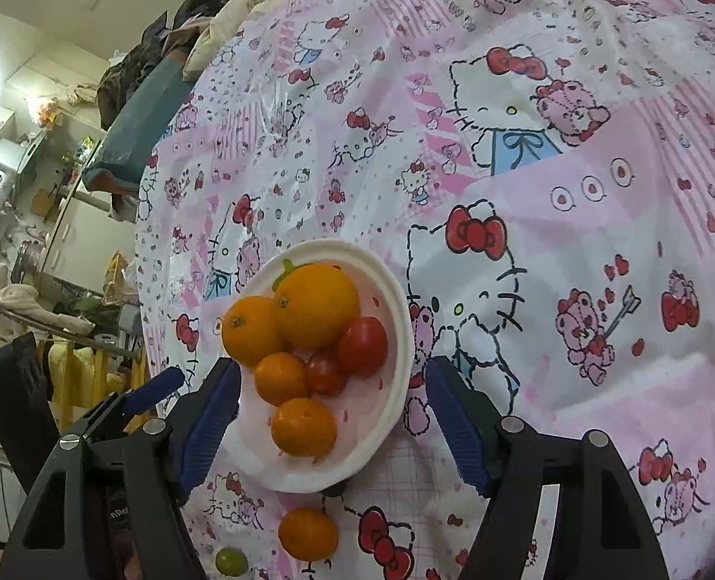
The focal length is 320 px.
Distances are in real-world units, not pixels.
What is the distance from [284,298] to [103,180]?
46.3 centimetres

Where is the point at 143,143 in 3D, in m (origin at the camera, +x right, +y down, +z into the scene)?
(-0.387, -0.269, 0.446)

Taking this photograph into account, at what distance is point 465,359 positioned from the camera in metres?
0.167

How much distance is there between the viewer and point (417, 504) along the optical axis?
0.160m

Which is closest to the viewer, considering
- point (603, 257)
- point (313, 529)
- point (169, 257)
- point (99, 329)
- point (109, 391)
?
point (603, 257)

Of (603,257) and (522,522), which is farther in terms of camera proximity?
(603,257)

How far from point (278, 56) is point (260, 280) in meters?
0.361

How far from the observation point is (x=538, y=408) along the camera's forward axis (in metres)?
0.143

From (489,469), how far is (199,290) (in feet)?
1.204

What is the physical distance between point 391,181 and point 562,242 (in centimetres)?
14.0

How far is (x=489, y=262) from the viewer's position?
173mm

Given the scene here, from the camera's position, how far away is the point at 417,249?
8.33 inches

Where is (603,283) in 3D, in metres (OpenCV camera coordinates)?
(0.130, -0.002, 0.133)

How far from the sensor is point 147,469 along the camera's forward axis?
0.176ft

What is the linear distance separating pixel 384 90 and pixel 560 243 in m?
0.224

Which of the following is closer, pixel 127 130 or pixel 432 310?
pixel 432 310

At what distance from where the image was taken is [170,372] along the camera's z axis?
0.222 m

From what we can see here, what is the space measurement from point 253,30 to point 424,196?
60.5 centimetres

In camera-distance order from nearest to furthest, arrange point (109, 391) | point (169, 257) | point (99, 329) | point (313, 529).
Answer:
point (313, 529)
point (169, 257)
point (109, 391)
point (99, 329)

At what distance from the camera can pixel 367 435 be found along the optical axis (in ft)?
0.606

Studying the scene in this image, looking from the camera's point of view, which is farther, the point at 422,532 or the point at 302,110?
the point at 302,110

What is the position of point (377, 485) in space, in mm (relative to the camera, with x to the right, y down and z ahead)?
(15, 127, 181)

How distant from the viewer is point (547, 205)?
0.158 metres
